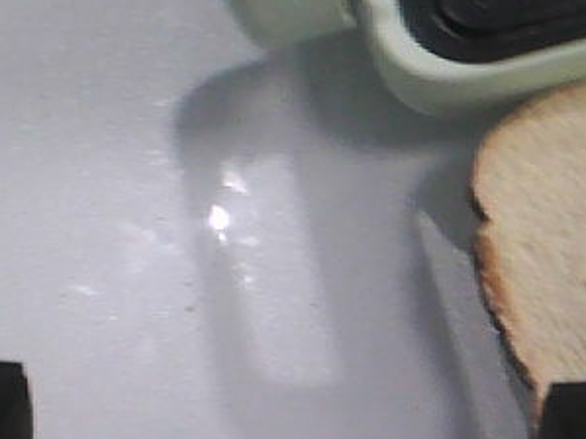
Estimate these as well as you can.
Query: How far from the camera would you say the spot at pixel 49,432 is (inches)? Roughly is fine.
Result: The depth is 13 inches.
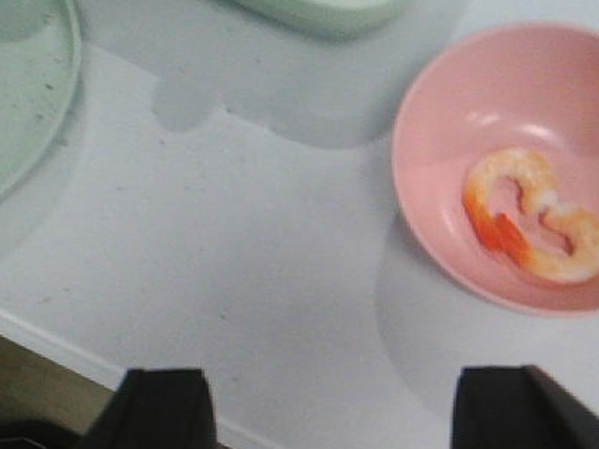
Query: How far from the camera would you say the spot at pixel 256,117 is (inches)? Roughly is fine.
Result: The depth is 14 inches.
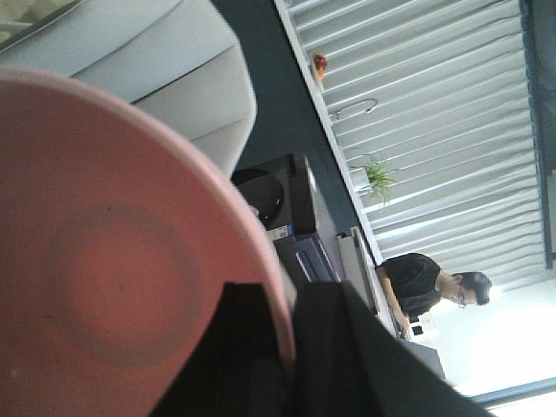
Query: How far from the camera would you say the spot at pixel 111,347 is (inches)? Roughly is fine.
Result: The depth is 7 inches.
